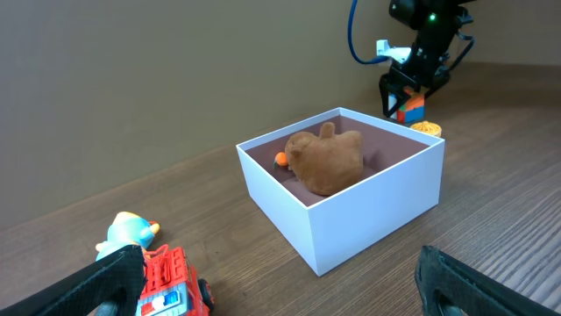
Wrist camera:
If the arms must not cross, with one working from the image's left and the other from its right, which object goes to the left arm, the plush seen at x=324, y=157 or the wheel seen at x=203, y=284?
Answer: The wheel
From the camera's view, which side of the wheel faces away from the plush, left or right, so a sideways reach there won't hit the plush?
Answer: Left
